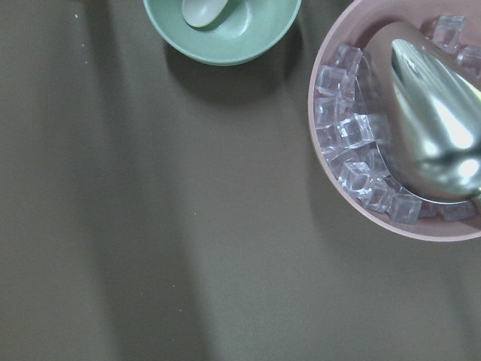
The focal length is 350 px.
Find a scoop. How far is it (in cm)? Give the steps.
Pixel: (199, 13)
Opposite edges: (183, 13), (219, 13)
Apparent span = 219 - 183 = 36 px
Physical span: about 3.5 cm
Distance from the camera = focal length * physical span / apparent span = 350 * 3.5 / 36 = 34.0 cm
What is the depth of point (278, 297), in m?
0.35
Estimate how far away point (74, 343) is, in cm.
34.6
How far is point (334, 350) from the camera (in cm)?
34.8
